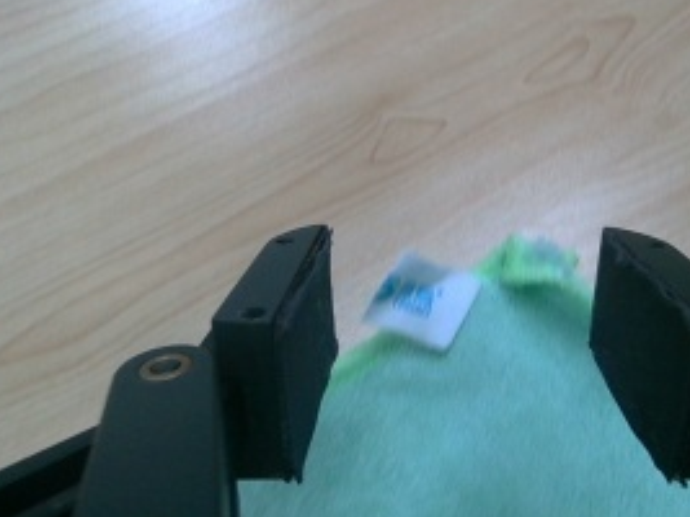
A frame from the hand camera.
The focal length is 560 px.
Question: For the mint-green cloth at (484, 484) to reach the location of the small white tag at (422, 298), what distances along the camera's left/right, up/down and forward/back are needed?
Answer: 1.6 cm to the left, 4.8 cm up and 2.0 cm forward.

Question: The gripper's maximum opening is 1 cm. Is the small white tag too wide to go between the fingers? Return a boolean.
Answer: True

